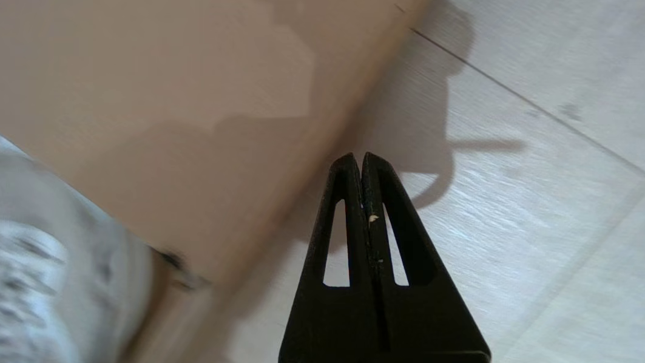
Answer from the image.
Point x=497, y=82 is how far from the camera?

0.168 metres

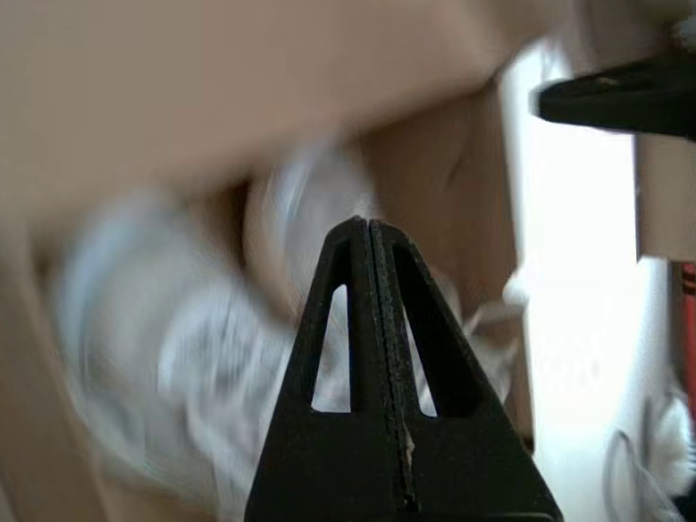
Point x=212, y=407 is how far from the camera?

0.260 metres

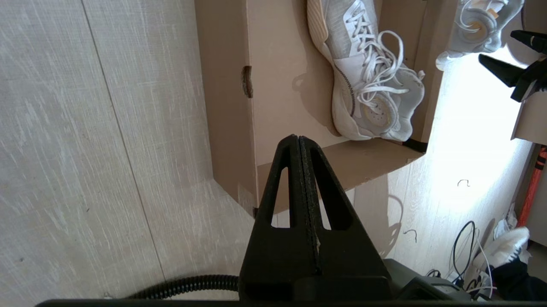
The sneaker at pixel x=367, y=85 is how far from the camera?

0.378 metres

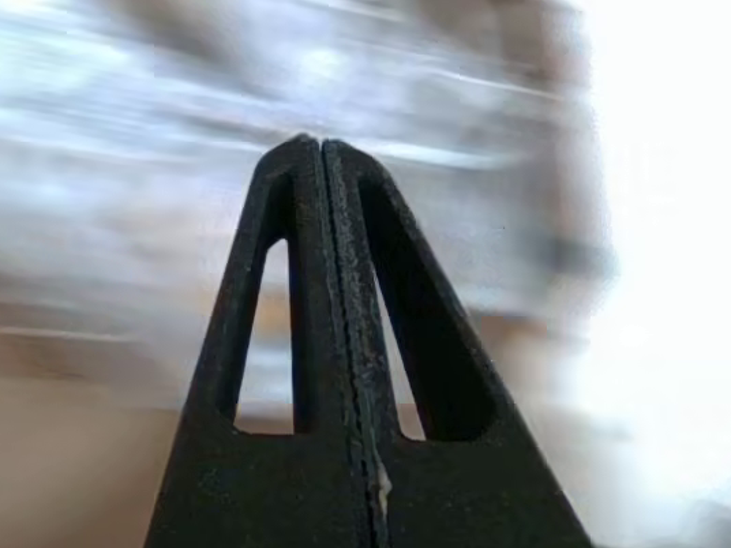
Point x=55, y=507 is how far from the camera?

0.311 metres

